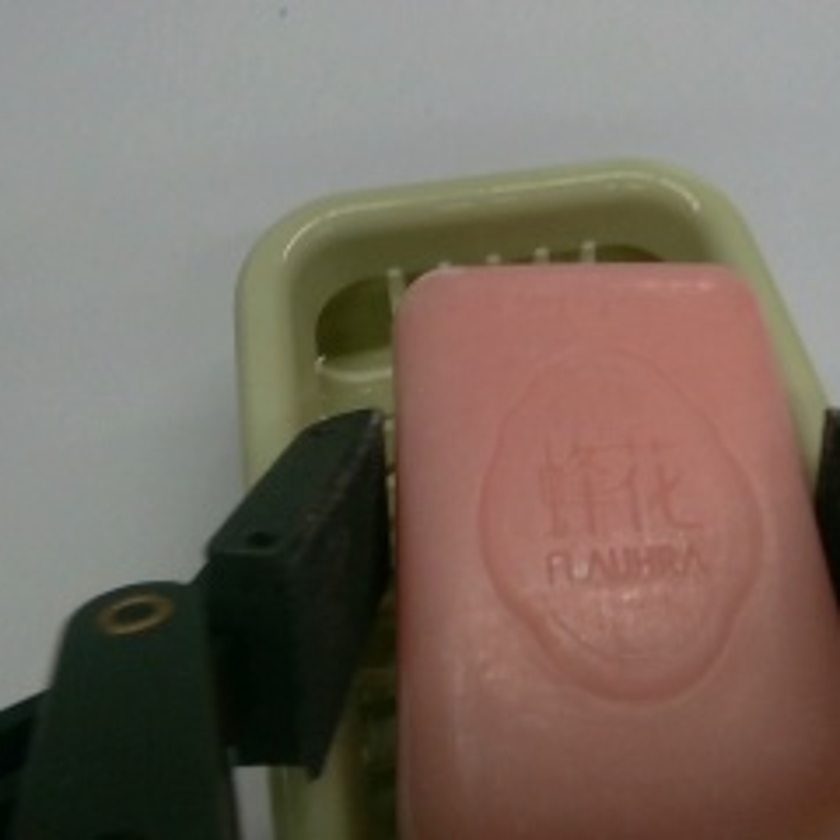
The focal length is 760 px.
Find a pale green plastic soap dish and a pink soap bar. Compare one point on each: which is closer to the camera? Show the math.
Pale green plastic soap dish: at (621, 211), depth ≈ 13.3 cm
Pink soap bar: at (631, 701), depth ≈ 7.2 cm
Compare the depths: 7.2 < 13.3
Closer: pink soap bar
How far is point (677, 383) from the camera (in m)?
0.085
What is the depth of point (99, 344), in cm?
14.6
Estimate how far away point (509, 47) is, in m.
0.188
